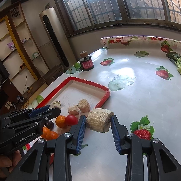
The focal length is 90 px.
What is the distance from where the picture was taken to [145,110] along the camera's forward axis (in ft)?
0.614

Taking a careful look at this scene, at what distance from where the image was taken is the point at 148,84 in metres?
0.240

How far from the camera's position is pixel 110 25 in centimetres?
111.4

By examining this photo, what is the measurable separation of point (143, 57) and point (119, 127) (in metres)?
0.414

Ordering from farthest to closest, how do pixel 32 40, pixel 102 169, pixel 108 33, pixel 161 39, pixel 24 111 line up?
pixel 32 40, pixel 108 33, pixel 161 39, pixel 24 111, pixel 102 169

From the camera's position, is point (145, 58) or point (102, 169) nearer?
point (102, 169)

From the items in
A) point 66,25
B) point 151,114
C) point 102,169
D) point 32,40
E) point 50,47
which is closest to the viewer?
point 102,169

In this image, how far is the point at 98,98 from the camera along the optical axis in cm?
26.8

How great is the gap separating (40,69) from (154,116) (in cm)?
221.5

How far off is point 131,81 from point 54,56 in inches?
84.74

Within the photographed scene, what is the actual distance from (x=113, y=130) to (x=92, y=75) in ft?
1.009

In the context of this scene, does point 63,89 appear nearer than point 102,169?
No

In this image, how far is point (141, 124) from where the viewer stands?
0.551 feet

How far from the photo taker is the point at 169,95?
0.182 metres

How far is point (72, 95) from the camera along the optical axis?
0.321m

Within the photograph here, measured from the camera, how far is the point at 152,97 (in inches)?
8.00

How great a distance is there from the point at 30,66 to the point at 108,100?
2030 mm

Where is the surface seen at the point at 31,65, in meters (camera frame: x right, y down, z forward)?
(-1.311, -0.557, 1.628)

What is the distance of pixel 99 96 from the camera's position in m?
0.273

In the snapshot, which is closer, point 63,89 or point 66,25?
point 63,89

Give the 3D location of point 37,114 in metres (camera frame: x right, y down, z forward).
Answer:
(-0.104, 0.044, 0.147)

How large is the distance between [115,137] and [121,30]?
1427 mm

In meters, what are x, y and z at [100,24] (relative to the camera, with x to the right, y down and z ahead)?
(0.154, -1.204, 1.310)
